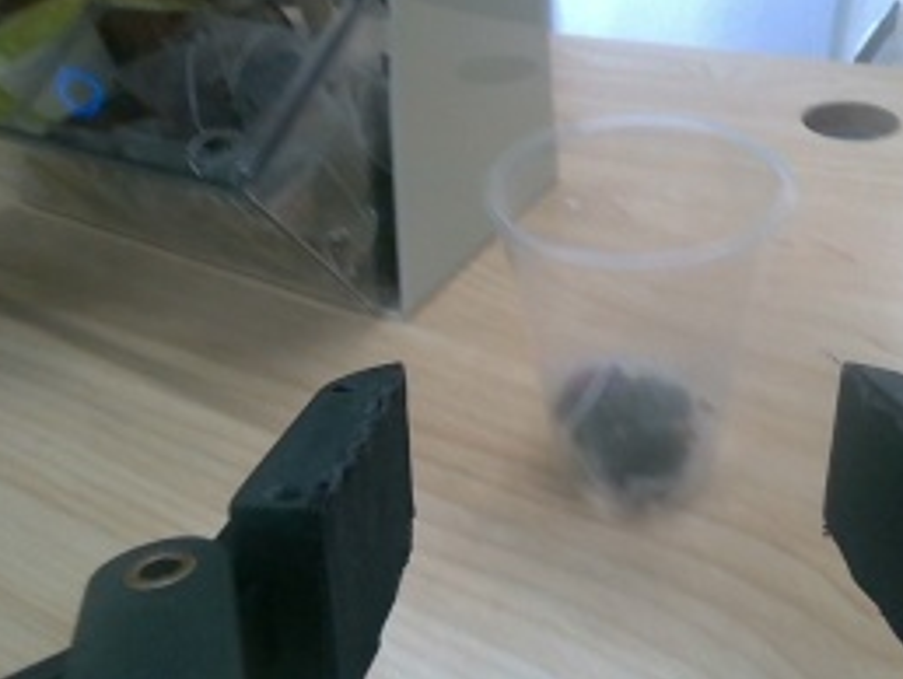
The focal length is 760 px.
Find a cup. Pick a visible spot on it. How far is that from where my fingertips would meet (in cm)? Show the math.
Where the fingertips would meet: pixel (615, 418), depth: about 11.2 cm
Cup: pixel (642, 201), depth: about 21.1 cm
Forward = object depth - fingertip depth = 21.1 - 11.2 = 9.9 cm
Right of the fingertips: about 1.5 cm
Down from the fingertips: about -5.4 cm
Total distance = sqrt(forward^2 + right^2 + down^2) = sqrt(9.9^2 + 1.5^2 + (-5.4)^2) = 11.4 cm
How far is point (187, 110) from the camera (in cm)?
30.5
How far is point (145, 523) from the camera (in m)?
0.228
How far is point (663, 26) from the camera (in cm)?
177.0
